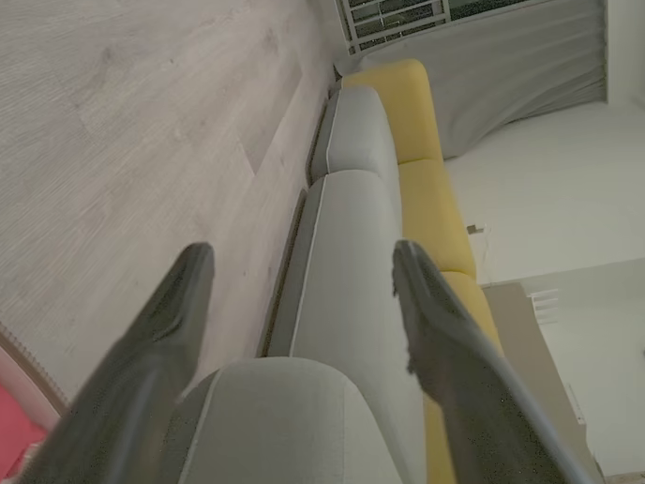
### Depth-wise, which is further back, the spot at column 533, row 344 or the spot at column 473, row 201?
The spot at column 473, row 201 lies farther out.

### What depth would a depth sensor at the camera report for the spot at column 346, row 7? (Unit: feet)
About 11.6 feet.

### how far is it the spot at column 512, row 22 to the spot at column 281, row 170
(Unit: feet)
Somewhere around 8.8 feet.

### How much deeper does the spot at column 512, row 22 sit in the image than the spot at column 37, row 50? (Unit: feet)
Estimated 8.9 feet.

### Find which of the spot at column 367, row 15 and the spot at column 281, row 170 lies farther from the camera.
The spot at column 367, row 15 is further away.

### Tell me how far it is between the spot at column 367, row 15 and the spot at column 346, row 7. (Unit: feet)
My estimate is 0.6 feet.

